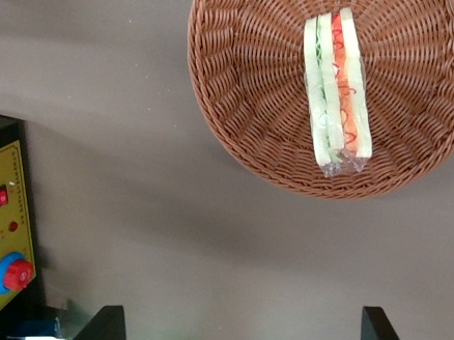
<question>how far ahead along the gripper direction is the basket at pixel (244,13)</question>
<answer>28.6 cm</answer>
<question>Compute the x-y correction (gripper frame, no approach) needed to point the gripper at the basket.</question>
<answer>2.0 cm to the left; 18.3 cm up</answer>
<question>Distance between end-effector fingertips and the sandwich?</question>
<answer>24.0 cm</answer>
